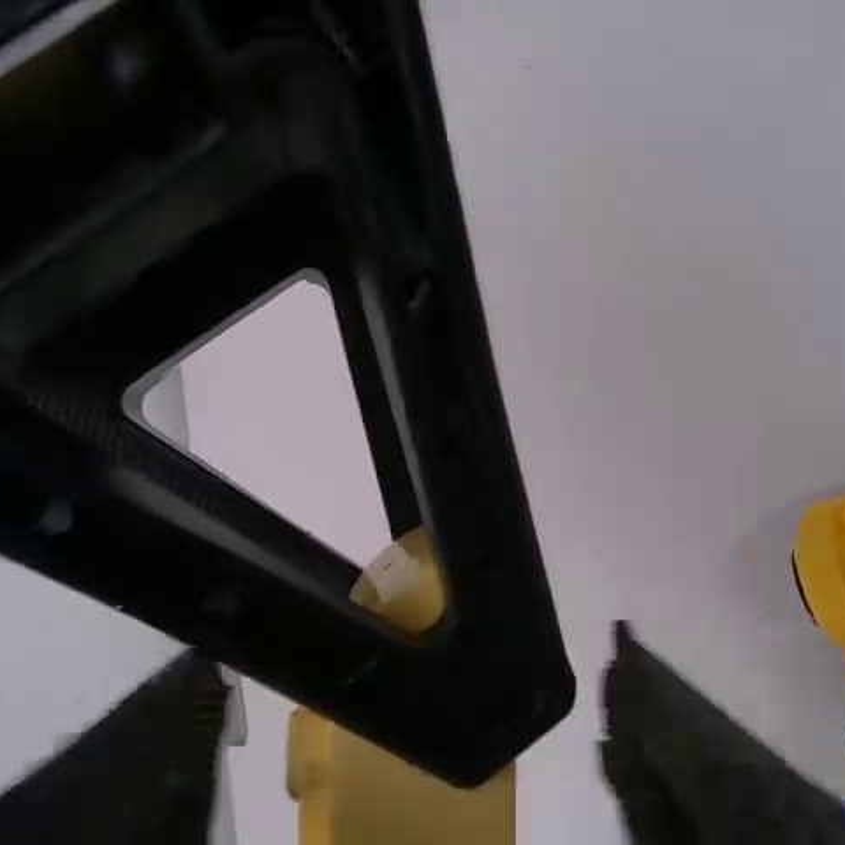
Prompt: need to line up on the block @ (402, 807), how much each way
Answer in metres. A rough figure will do. Positive means right and up.
Response: [0.00, -0.01]

